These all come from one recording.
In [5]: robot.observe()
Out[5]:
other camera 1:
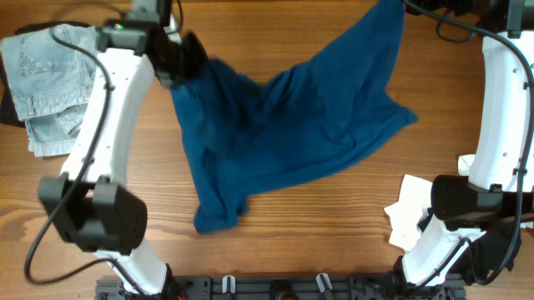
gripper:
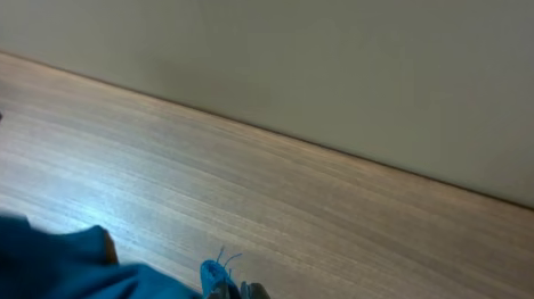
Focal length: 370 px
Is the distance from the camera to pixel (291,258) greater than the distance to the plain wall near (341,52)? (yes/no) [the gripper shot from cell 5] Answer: yes
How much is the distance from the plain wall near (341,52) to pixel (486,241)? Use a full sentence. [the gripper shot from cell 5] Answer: Between the plain wall near (341,52) and pixel (486,241), the distance is 30.4 centimeters.
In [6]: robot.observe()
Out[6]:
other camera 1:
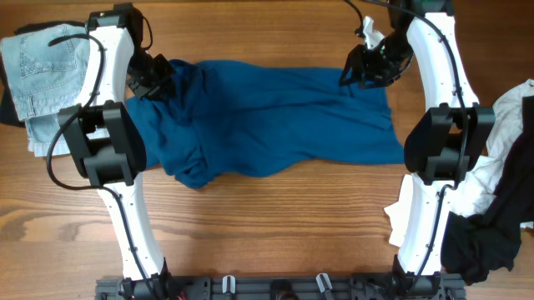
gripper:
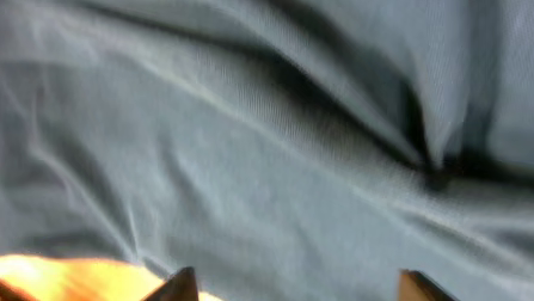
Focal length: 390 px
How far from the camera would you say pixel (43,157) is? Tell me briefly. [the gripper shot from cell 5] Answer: The depth of pixel (43,157) is 57.6 centimeters.
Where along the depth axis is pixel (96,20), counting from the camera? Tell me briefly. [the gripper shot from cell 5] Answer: Pixel (96,20) lies at roughly 46.7 centimeters from the camera.
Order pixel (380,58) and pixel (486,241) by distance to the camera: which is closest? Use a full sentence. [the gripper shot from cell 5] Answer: Of the two, pixel (380,58) and pixel (486,241), the one nearest the camera is pixel (380,58).
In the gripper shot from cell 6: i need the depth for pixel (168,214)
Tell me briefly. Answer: The camera's distance to pixel (168,214) comes out to 27.8 centimeters.
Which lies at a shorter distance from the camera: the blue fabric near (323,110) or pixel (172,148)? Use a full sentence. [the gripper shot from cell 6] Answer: Weighing the blue fabric near (323,110) against pixel (172,148) for camera distance, the nearer is the blue fabric near (323,110).
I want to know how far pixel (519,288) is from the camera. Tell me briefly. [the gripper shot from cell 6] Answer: The camera's distance to pixel (519,288) comes out to 17.8 centimeters.
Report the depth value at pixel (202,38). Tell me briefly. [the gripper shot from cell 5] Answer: From the lens, pixel (202,38) is about 42.0 centimeters away.
